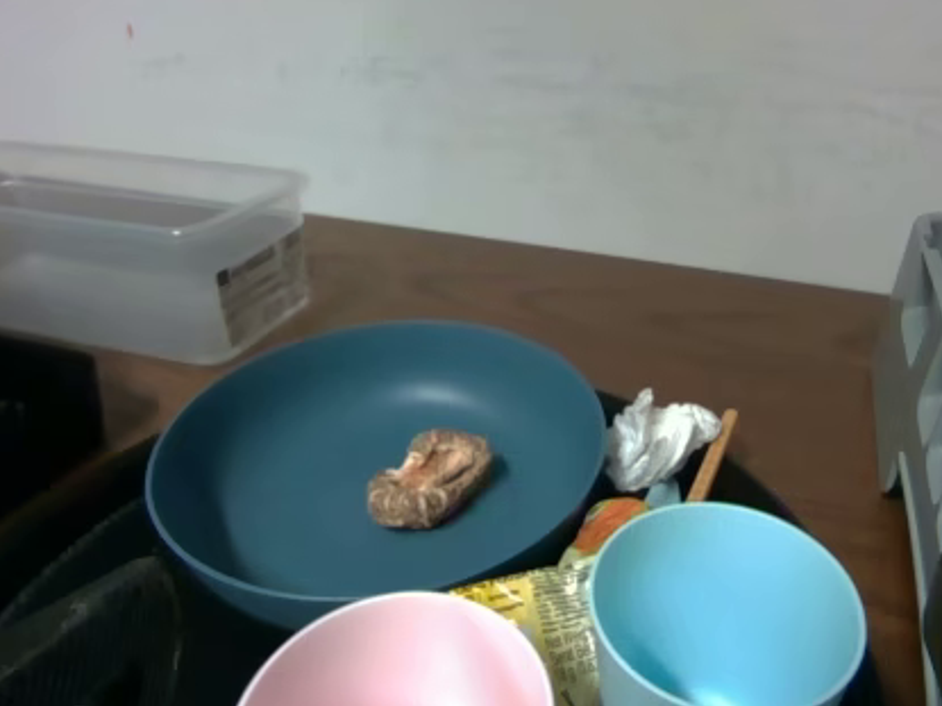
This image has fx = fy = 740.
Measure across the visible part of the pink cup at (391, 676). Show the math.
Real size ≈ 7.3 cm
Opposite edges: (257, 676), (545, 676)
Apparent size = 545 - 257 = 288 px
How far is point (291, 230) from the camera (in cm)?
51.3
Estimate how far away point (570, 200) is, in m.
0.64
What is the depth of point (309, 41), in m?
0.66
